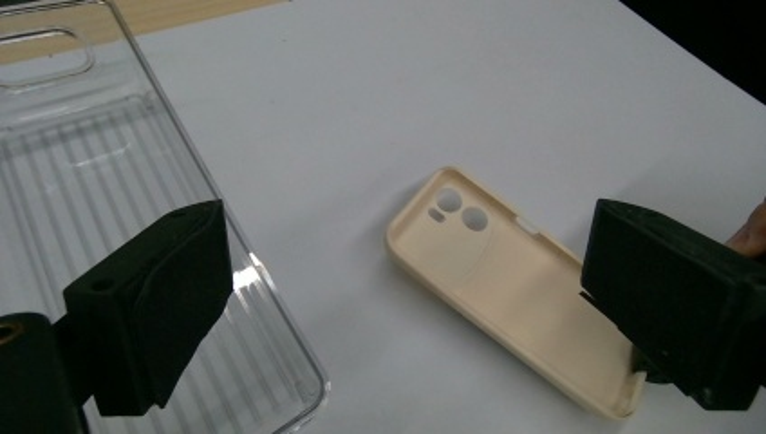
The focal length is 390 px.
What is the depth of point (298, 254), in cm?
24.5
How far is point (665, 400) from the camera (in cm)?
24.4
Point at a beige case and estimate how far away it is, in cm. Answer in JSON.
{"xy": [495, 266], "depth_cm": 26.9}
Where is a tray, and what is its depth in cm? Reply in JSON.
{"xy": [102, 167], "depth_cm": 24.8}
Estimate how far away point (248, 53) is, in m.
0.324
